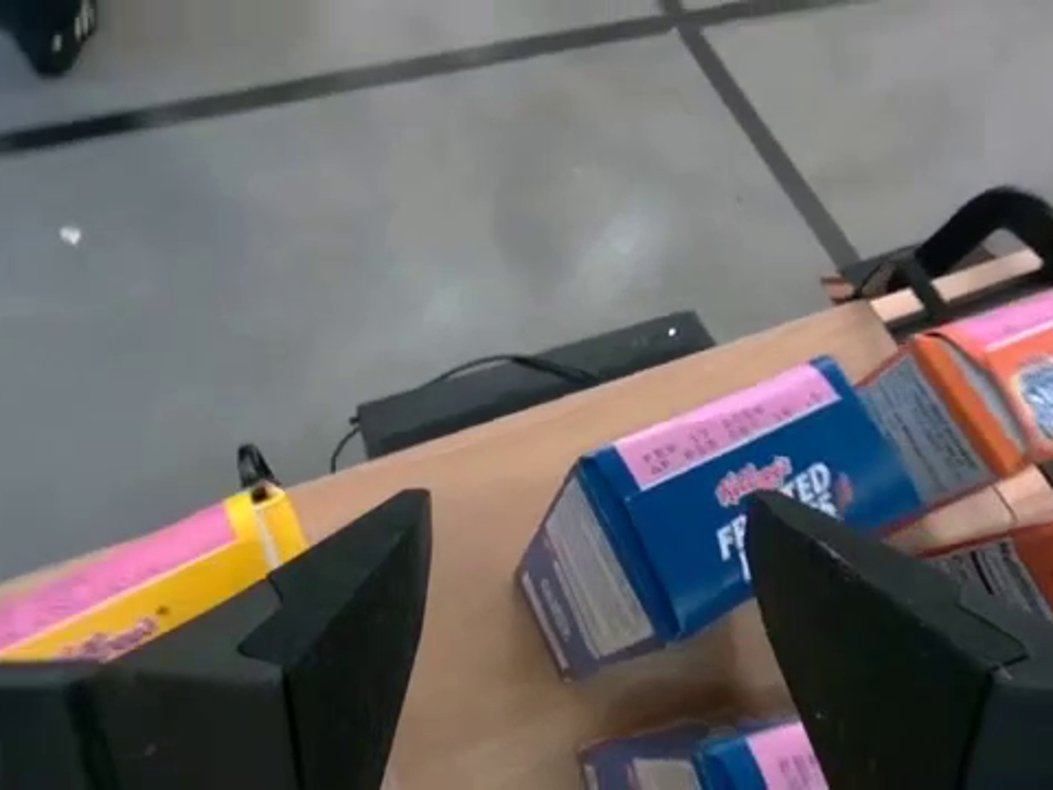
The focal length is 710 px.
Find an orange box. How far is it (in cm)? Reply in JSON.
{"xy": [1003, 385], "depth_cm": 16.9}
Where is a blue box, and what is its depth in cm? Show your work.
Pixel: (632, 567)
Edges: (659, 423), (747, 600)
Span in the image = √((747 − 659)² + (600 − 423)²) = 198 px
Real span ≈ 4.1 cm
Depth = focal length × real span ÷ span in the image = 710 × 4.1 ÷ 198 = 14.7 cm
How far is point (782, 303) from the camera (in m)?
1.601
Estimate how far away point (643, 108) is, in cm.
180.8
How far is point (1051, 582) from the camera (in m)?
0.169
